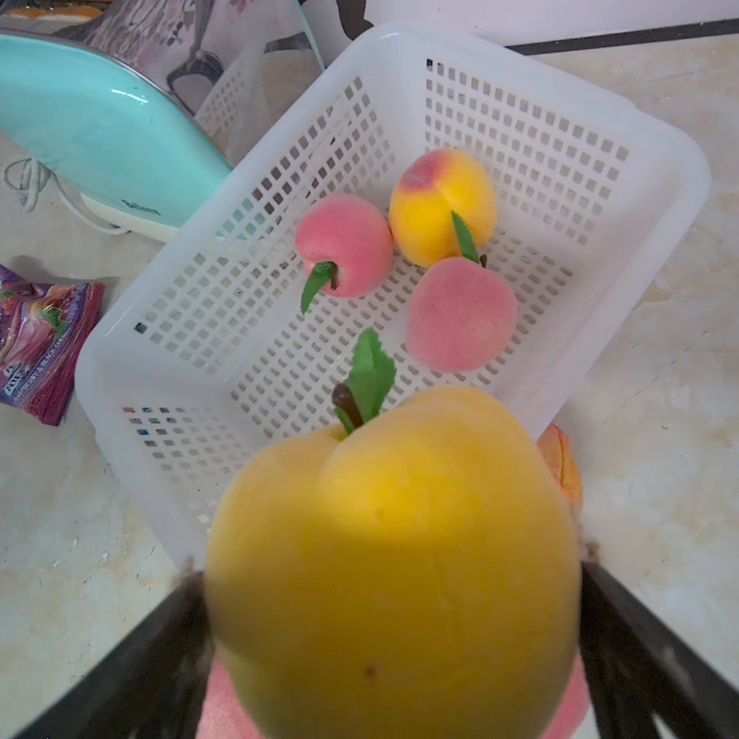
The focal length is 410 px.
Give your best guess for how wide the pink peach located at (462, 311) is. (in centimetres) 7.1 cm.
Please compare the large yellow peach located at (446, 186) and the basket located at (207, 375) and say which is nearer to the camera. The large yellow peach.
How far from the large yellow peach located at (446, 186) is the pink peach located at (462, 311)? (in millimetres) 89 mm.
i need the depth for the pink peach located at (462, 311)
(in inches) 10.5 in.
